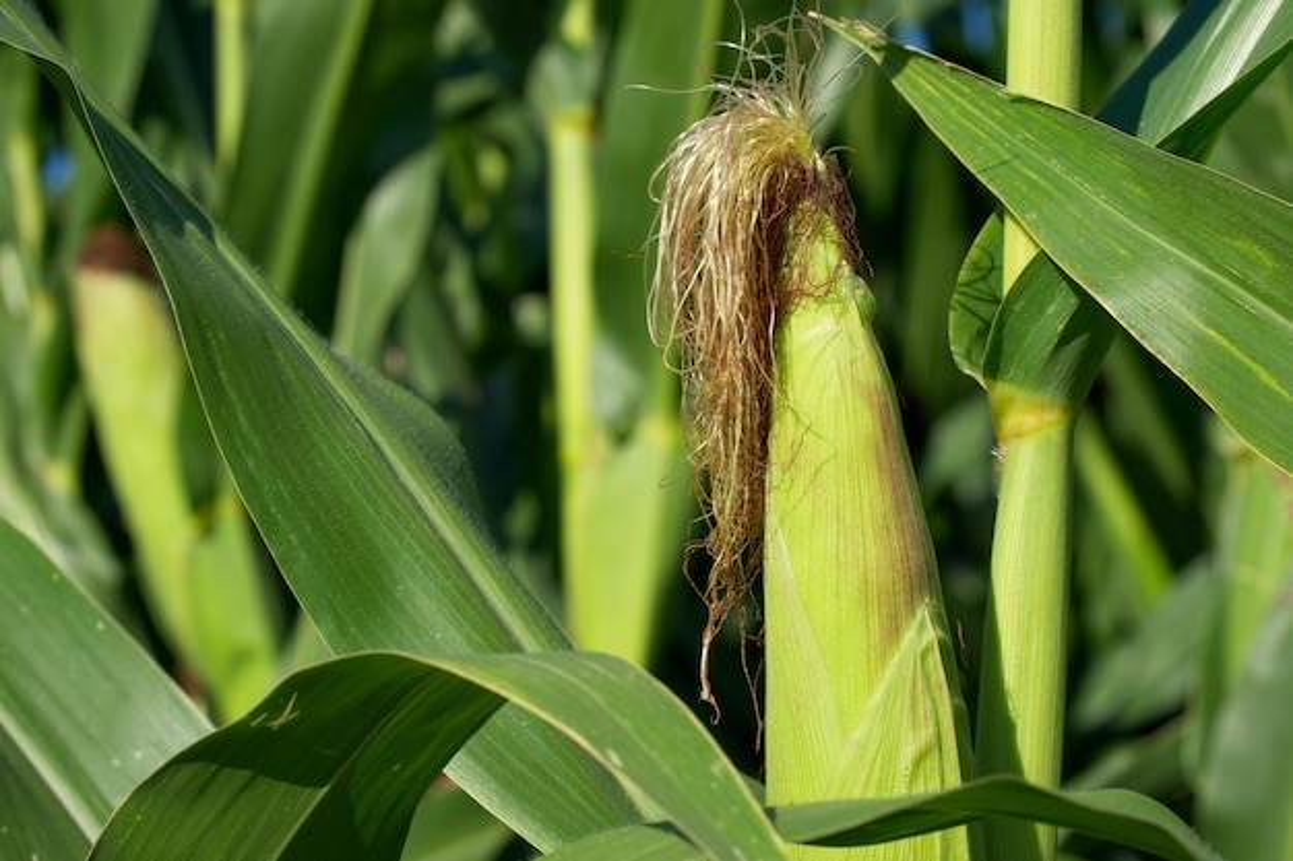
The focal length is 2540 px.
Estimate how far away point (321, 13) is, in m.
1.26
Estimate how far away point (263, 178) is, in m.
1.26
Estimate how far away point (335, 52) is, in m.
1.26
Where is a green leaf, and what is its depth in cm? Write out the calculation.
Pixel: (387, 254)
Opposite edges: (348, 356), (428, 145)
Size in the image = √((428 − 348)² + (356 − 145)²) = 226 px
True size ≈ 12.2 cm
Depth = focal length × true size ÷ size in the image = 2540 × 12.2 ÷ 226 = 137.1 cm
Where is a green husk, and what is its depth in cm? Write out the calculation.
Pixel: (804, 461)
Opposite edges: (748, 52), (891, 851)
Size in the image = √((891 − 748)² + (851 − 52)²) = 812 px
True size ≈ 23.7 cm
Depth = focal length × true size ÷ size in the image = 2540 × 23.7 ÷ 812 = 74.1 cm
